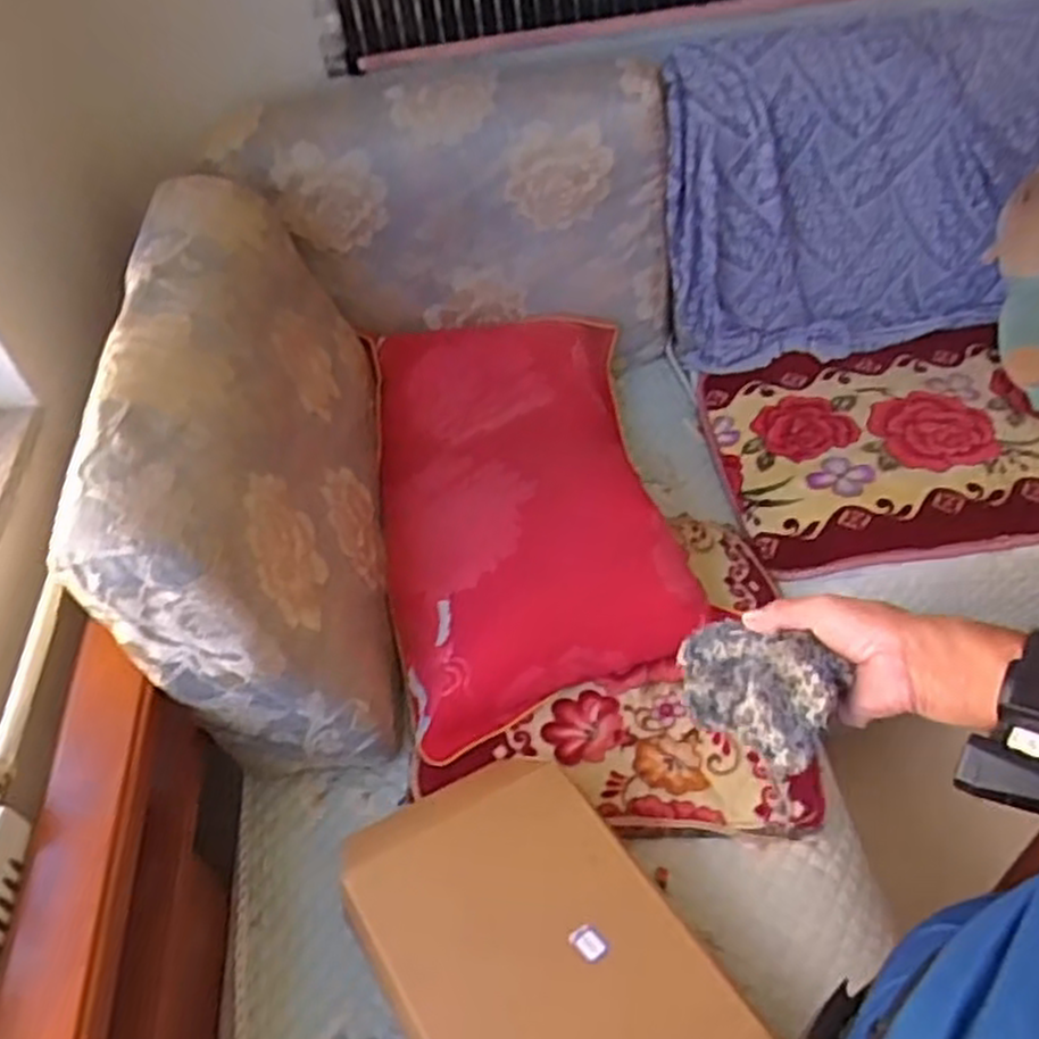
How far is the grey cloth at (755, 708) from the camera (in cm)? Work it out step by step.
Endpoints: (682, 642), (821, 740)
True span ≈ 12.1 cm
Span in the image = √((821 - 682)² + (740 - 642)²) = 170 px
Focal length ≈ 900 px
Depth = focal length × true span / span in the image = 900 × 12.1 / 170 = 64.1 cm
